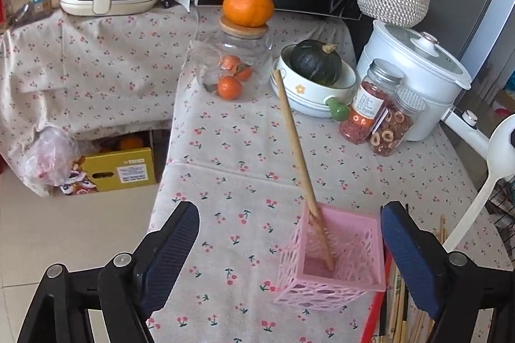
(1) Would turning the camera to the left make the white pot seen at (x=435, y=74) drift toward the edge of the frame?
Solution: Yes.
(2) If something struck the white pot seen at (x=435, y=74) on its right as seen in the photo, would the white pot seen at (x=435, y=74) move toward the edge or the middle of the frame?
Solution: The middle.
